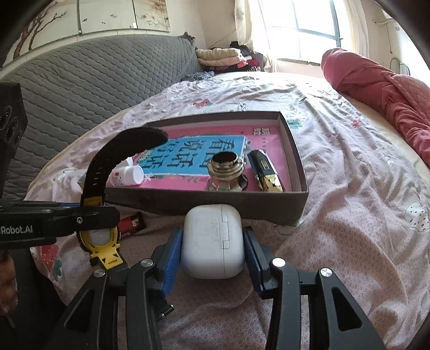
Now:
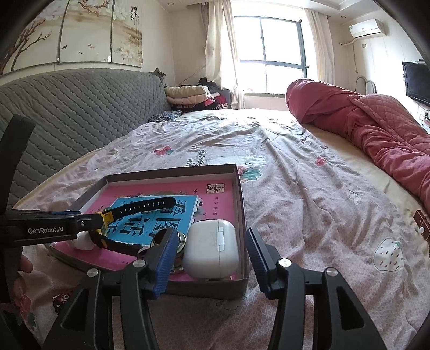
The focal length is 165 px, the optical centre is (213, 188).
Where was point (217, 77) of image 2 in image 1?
[248, 42]
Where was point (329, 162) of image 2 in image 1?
[364, 127]
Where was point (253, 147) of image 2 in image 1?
[292, 104]
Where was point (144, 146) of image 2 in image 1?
[182, 100]
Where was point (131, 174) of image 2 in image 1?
[174, 120]
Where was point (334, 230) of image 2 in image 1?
[371, 179]
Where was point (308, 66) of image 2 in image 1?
[341, 38]
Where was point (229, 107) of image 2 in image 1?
[262, 70]
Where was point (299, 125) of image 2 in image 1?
[334, 91]
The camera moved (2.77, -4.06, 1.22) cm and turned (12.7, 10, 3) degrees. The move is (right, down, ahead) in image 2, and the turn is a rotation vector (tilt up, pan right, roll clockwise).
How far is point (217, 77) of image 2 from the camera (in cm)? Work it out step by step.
Match in image 1: (248, 42)
Lens distortion: too large to triangulate
Depth ≈ 221.5 cm
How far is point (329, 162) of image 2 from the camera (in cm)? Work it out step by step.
Match in image 1: (364, 127)
Lens distortion: too large to triangulate
Depth ≈ 35.7 cm
